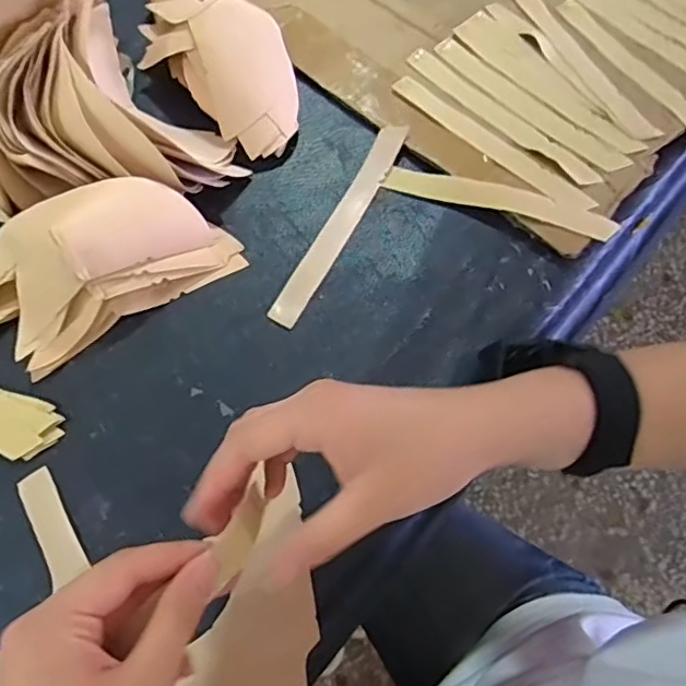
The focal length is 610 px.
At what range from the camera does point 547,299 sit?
1.365 ft

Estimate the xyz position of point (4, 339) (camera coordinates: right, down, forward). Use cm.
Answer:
(-21.8, -0.2, 39.6)

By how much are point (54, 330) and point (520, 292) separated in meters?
0.31

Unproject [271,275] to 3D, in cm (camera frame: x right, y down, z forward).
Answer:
(-4.9, -4.6, 42.1)

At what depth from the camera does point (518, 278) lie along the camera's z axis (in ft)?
1.38

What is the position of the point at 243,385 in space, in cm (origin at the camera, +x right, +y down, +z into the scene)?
(-6.3, 2.7, 38.8)

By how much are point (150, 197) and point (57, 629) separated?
0.879 feet

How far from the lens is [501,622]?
48.8cm

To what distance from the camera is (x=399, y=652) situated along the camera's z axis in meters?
0.55

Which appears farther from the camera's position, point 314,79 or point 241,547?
point 314,79

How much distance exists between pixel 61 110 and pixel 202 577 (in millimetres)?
311

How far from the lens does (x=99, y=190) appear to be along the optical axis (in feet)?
1.26

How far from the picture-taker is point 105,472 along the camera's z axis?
1.193 feet

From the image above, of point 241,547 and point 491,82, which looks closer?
point 241,547

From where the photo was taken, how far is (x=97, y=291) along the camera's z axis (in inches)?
15.02

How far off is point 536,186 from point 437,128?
88 millimetres

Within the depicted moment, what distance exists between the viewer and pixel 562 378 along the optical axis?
0.980 feet

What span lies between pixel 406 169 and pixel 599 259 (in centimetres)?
15.1

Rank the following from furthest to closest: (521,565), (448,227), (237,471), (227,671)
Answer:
1. (521,565)
2. (448,227)
3. (227,671)
4. (237,471)

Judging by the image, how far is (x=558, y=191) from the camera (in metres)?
0.44

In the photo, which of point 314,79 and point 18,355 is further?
point 314,79

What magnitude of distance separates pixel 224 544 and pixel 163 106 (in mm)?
354

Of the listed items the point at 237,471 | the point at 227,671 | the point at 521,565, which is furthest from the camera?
the point at 521,565
